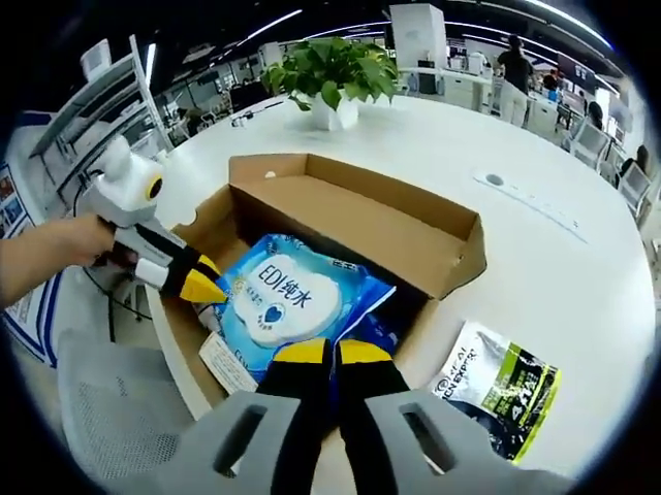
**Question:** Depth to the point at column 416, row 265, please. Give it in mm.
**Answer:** 161 mm

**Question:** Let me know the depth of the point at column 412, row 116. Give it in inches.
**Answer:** 23.8 in

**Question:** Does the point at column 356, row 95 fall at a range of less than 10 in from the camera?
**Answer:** No

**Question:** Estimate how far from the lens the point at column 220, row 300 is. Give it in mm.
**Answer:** 191 mm

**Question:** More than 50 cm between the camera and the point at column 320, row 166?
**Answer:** No

